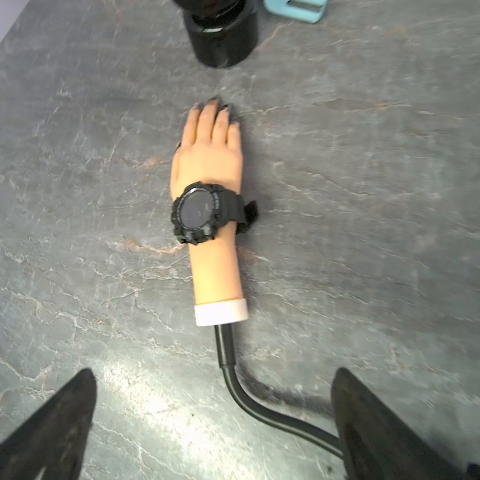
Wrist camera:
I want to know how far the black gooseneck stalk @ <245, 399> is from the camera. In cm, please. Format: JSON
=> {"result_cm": 23.1}
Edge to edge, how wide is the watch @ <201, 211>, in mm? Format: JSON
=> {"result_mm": 68}
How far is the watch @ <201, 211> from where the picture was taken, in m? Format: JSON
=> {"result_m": 0.240}
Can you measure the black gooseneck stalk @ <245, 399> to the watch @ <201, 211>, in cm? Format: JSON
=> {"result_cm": 15.6}
